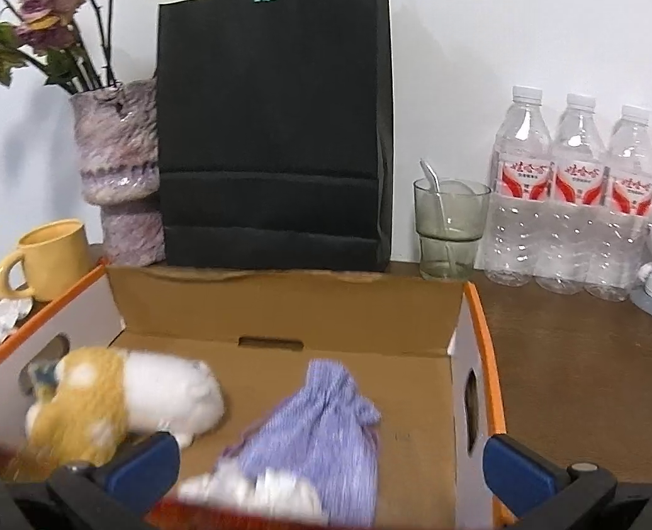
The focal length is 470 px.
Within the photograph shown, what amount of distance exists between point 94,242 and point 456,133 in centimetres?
57.9

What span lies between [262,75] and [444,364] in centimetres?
32.4

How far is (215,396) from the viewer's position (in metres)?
0.291

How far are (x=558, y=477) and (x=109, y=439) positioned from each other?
258mm

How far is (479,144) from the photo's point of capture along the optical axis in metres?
0.512

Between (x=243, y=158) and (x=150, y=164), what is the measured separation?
0.140 metres

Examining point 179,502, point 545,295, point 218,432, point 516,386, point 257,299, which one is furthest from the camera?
point 545,295

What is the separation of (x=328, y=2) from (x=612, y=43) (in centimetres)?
31.5

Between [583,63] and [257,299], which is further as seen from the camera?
[583,63]

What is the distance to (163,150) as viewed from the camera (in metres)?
0.496

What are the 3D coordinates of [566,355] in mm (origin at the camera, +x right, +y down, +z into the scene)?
(218, 77, 379)

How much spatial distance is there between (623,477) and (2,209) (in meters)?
1.031

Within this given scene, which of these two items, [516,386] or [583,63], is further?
[583,63]

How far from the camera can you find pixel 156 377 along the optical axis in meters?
0.283

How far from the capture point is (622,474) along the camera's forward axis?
0.804 ft

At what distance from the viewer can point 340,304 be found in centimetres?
37.4

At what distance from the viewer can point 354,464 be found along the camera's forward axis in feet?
0.774

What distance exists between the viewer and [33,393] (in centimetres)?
29.6

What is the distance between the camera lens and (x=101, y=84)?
516 mm

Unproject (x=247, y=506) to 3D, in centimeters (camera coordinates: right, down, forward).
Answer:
(-3.4, 9.9, 17.4)

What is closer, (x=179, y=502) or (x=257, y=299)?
(x=179, y=502)

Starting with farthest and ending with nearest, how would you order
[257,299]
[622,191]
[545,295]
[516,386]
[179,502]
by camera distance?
[545,295] > [622,191] > [257,299] > [516,386] > [179,502]

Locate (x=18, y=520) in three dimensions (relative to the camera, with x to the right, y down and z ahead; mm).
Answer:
(-51, 39, 56)
